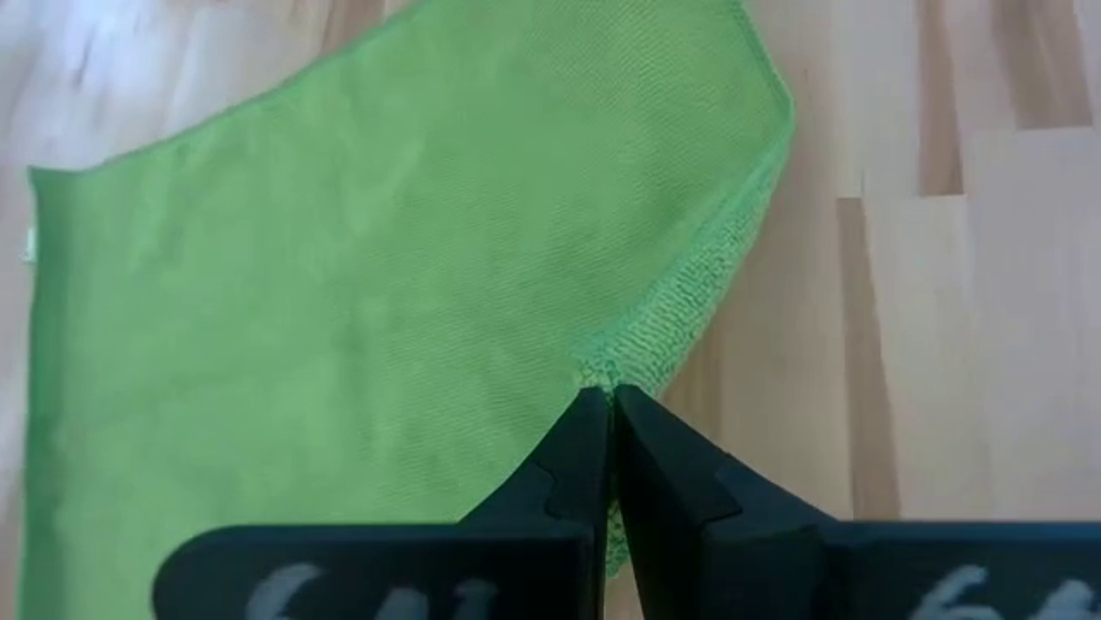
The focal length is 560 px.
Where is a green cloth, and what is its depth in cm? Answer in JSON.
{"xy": [434, 243], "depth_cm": 25.4}
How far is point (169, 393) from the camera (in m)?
0.258
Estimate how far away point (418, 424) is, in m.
0.234
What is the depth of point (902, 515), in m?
0.195
